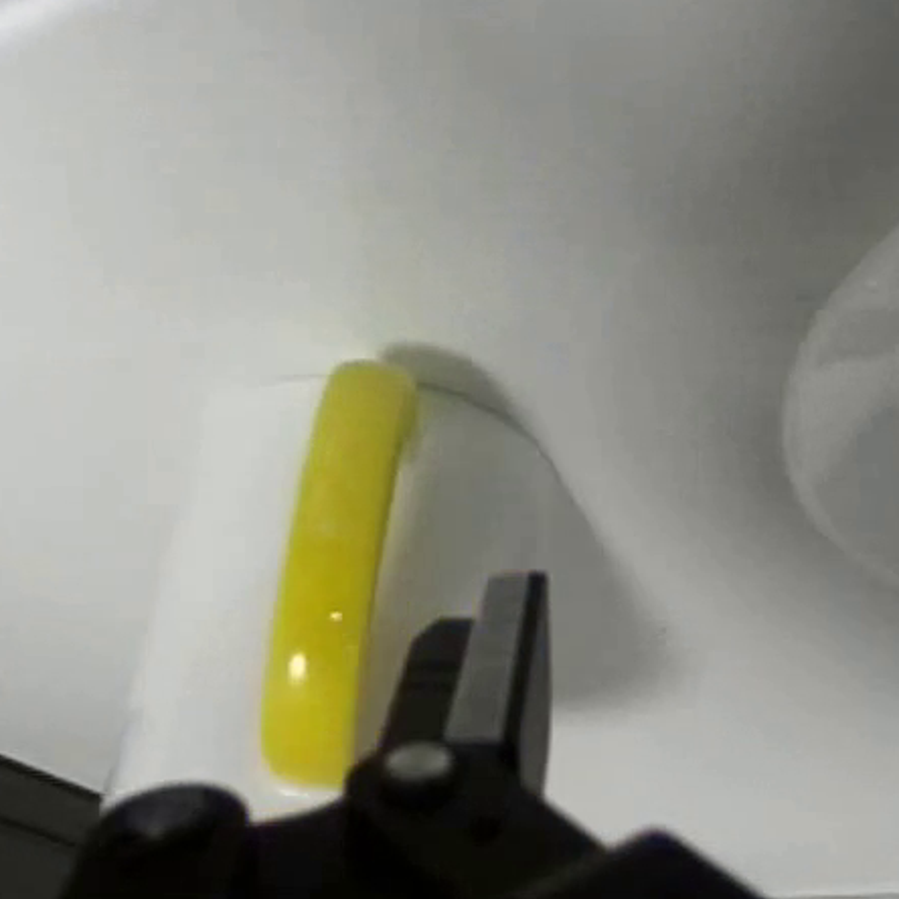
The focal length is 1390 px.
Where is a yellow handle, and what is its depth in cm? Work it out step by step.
Position in the image: (365, 418)
Edge pixels: (296, 783), (371, 362)
Apparent span = sqrt((371 - 296)**2 + (783 - 362)**2) = 428 px
True span ~ 7.4 cm
Depth = focal length * true span / apparent span = 1390 * 7.4 / 428 = 24.0 cm
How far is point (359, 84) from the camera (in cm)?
21.3
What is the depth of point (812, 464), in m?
0.27
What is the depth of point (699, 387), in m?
0.28
